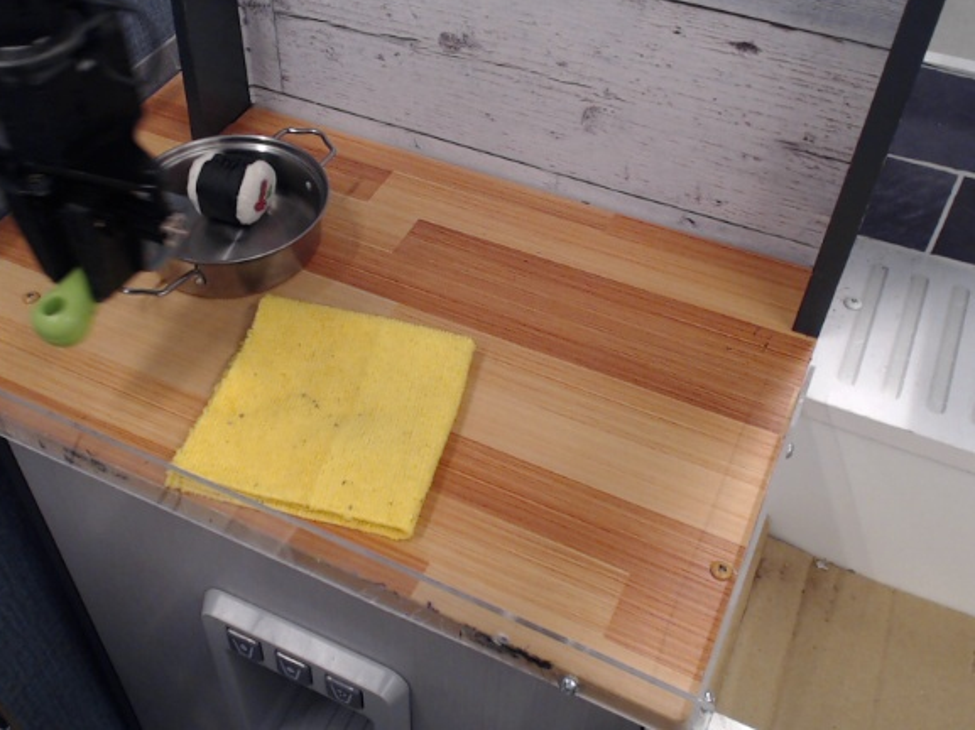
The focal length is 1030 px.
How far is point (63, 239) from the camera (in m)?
0.424
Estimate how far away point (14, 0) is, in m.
0.339
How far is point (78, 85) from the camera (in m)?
0.371
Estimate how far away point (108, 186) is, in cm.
38.7
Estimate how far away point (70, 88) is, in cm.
36.7
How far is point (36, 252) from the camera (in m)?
0.419
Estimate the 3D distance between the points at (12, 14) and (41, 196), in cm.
8.4
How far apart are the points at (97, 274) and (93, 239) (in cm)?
2.1
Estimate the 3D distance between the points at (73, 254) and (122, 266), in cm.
2.7
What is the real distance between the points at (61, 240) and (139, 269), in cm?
3.3
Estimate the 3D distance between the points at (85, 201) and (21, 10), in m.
0.074
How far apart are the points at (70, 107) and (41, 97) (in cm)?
1.3
